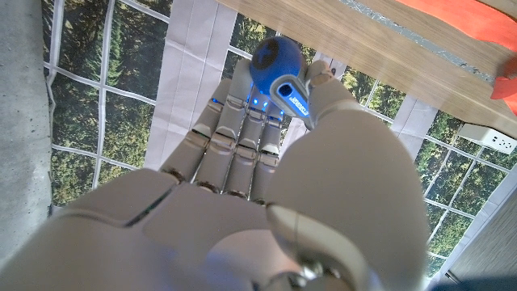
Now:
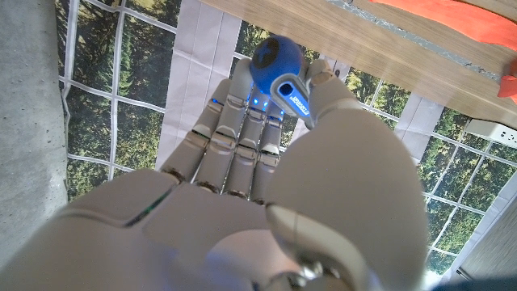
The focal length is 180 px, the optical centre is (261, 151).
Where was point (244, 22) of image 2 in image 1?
[239, 15]
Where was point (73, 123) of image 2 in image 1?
[58, 112]
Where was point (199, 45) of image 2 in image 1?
[193, 37]
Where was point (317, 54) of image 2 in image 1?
[313, 51]
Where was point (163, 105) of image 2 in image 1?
[154, 97]
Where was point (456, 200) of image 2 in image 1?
[447, 203]
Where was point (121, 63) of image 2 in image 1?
[110, 51]
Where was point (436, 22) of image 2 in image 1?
[432, 17]
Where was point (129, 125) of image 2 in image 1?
[118, 117]
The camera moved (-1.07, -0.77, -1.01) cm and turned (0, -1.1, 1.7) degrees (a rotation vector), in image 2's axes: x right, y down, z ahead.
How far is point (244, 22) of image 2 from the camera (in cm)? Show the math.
In image 1: (239, 15)
Lens distortion: small, but non-square pixels can throw off triangulation
Depth by eye ≈ 47.8 cm
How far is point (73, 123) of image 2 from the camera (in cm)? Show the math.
In image 1: (58, 112)
Lens distortion: small
Corrected for the turn = (58, 112) rotated by (0, 1.1, -1.7) degrees = (65, 119)
Shift in x = 65 − 73 = -8 px, too small to triangulate
Depth by eye ≈ 50.3 cm
